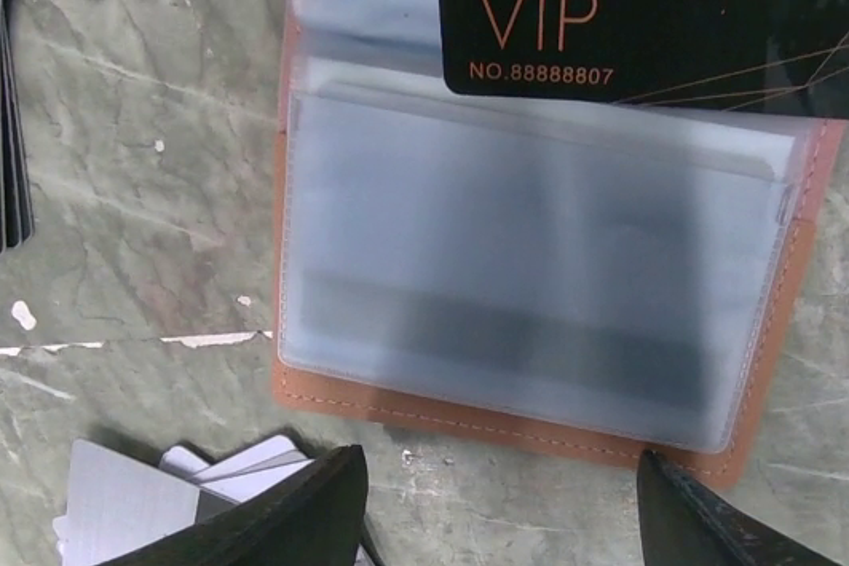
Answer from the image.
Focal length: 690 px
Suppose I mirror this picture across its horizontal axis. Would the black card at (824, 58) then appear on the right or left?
Right
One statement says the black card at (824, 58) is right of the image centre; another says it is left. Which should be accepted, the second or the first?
The first
